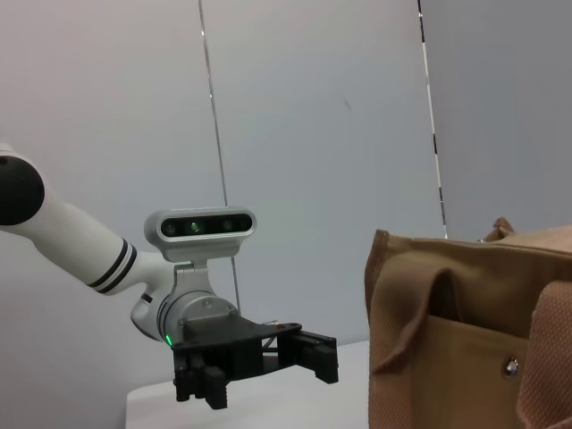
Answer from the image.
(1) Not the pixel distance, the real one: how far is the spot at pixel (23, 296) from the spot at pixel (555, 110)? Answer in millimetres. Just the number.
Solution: 779
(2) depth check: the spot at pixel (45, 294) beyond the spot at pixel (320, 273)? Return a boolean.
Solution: false
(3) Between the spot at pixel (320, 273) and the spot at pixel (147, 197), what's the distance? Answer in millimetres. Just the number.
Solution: 317
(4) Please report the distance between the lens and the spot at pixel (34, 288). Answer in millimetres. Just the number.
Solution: 778
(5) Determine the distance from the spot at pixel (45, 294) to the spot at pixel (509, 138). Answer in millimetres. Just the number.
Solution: 721
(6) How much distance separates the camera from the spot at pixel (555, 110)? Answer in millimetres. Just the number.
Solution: 736
